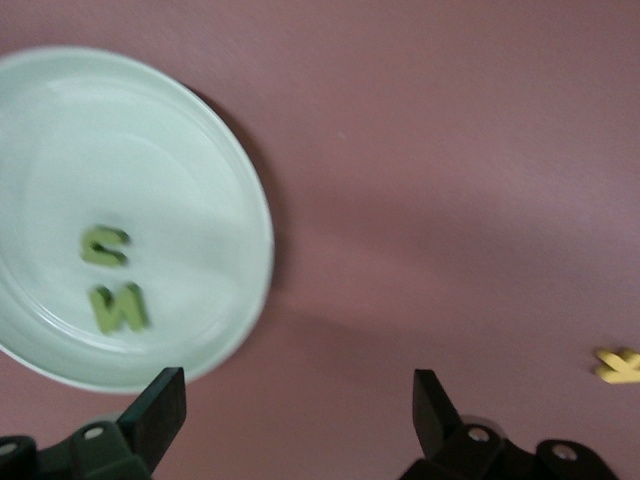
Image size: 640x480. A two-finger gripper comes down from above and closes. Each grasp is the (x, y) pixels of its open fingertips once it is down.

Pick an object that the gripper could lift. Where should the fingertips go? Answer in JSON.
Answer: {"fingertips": [[72, 241], [145, 249]]}

